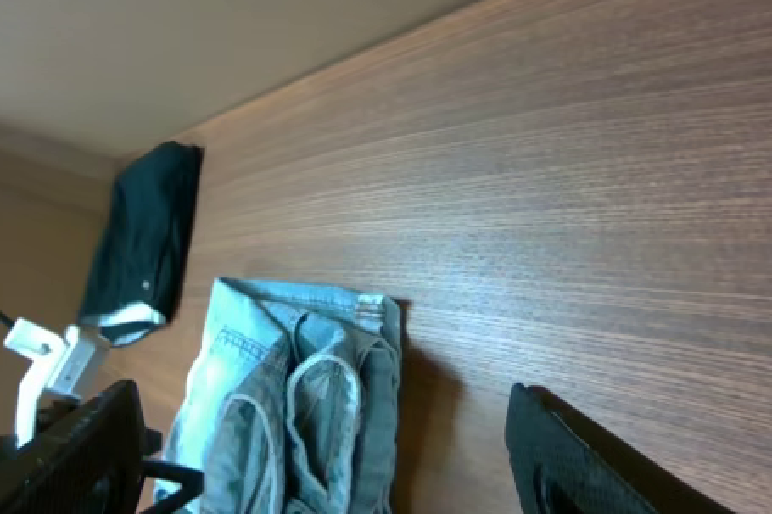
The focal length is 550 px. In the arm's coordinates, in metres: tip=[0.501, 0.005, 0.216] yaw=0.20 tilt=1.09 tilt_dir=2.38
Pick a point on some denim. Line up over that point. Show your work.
Denim: at (287, 414)
Going straight down, the gripper lands at: (728, 423)
Offset right in the picture ≈ -0.238 m
Offset up in the picture ≈ 0.007 m
Picture right, in the arm's axes = (cos(yaw), sin(yaw)) = (cos(0.20), sin(0.20)) = (0.980, 0.199)
Picture up, in the arm's axes = (-sin(yaw), cos(yaw)) = (-0.199, 0.980)
Move = offset right · picture right + offset up · picture up = -0.238 · (0.980, 0.199) + 0.007 · (-0.199, 0.980) = (-0.235, -0.041) m
New position = tip + move = (0.501, 0.005) + (-0.235, -0.041) = (0.266, -0.036) m
Distance to move = √((-0.235)² + (-0.041)²) = 0.239 m
Lined up before moving (within 0.02 m)? 0.239 ≥ 0.02, so no
